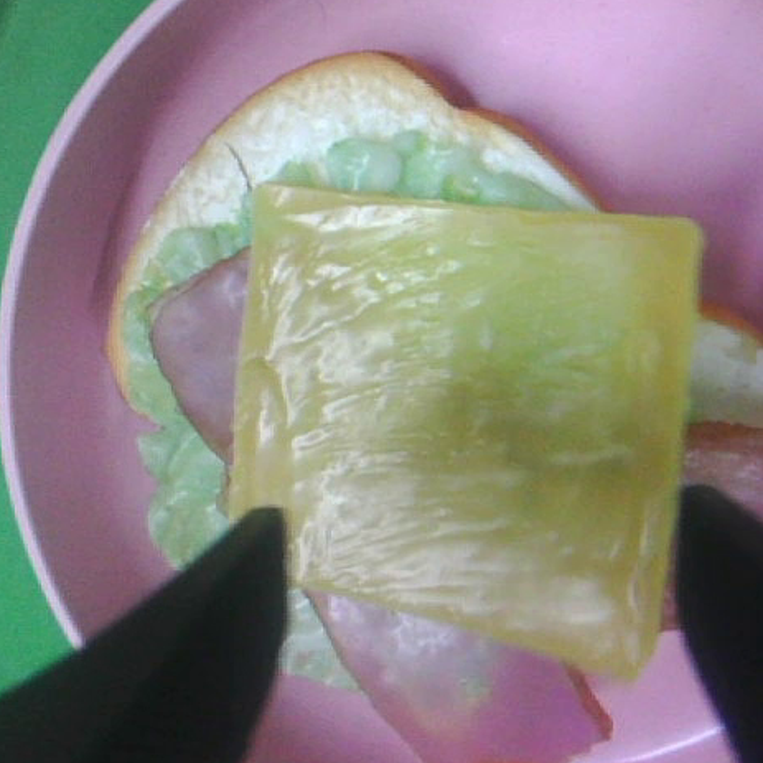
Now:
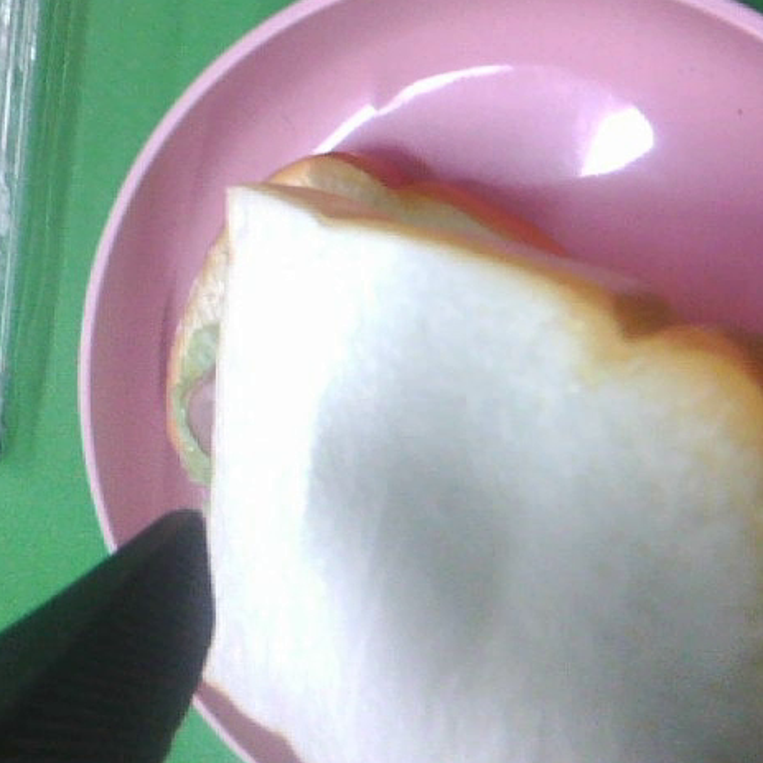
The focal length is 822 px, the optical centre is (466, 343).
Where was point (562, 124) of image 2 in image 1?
[630, 80]
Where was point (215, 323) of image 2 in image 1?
[207, 229]
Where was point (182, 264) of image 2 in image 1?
[156, 151]
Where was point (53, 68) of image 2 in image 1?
out of view
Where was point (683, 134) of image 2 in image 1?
[753, 115]
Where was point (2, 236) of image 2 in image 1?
out of view
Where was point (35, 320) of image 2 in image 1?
out of view
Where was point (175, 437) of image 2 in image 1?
[120, 352]
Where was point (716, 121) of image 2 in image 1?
out of view
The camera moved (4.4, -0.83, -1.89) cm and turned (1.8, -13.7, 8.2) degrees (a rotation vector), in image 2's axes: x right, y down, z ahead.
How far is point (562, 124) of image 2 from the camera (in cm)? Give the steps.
Same point in image 1: (630, 80)
Lens distortion: small
Corrected for the turn = (630, 80) rotated by (-1.8, 13.7, -8.2) degrees = (804, 53)
Parallax in x = 804 - 562 = 242 px
Pixels from centre = 804 - 466 = 338 px
Depth = (focal length * move right - pixels from centre * move ahead) / parallax = (822 * 4.4 - 338 * (-1.89)) / 242 = (3616.8 - (-638.82)) / 242 = 4255.62 / 242 = 17.6 cm
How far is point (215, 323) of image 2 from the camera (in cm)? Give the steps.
Same point in image 1: (207, 229)
Lens distortion: small
Corrected for the turn = (207, 229) rotated by (-1.8, 13.7, -8.2) degrees = (401, 282)
Parallax in x = 401 - 215 = 186 px
Pixels from centre = 401 - 466 = -65 px
Depth = (focal length * move right - pixels from centre * move ahead) / parallax = (822 * 4.4 - (-65) * (-1.89)) / 186 = (3616.8 - 122.85) / 186 = 3493.95 / 186 = 18.8 cm
